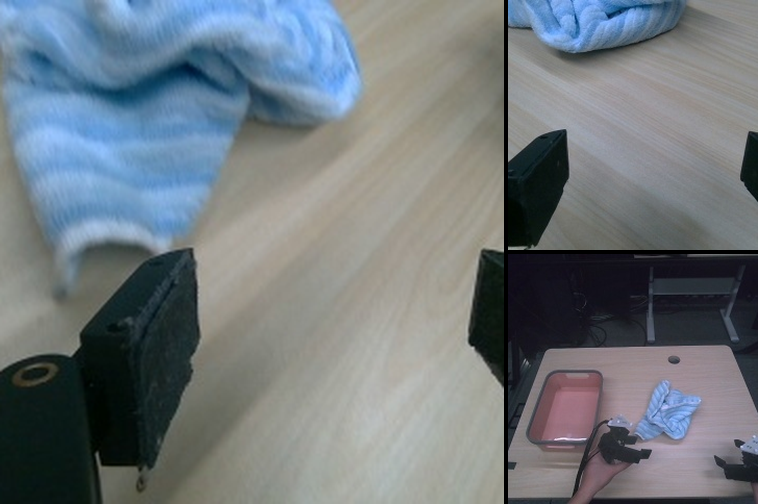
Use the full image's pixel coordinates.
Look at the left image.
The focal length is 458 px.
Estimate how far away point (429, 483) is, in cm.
16.2
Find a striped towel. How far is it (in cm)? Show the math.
Position in the image: (154, 116)
Edges: (12, 149), (357, 77)
Apparent size = √((357 − 12)² + (149 − 77)²) = 352 px
Physical size ≈ 14.0 cm
Distance = focal length × physical size / apparent size = 458 × 14.0 / 352 = 18.2 cm
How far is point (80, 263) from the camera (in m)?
0.152
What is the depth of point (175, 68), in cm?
17.5
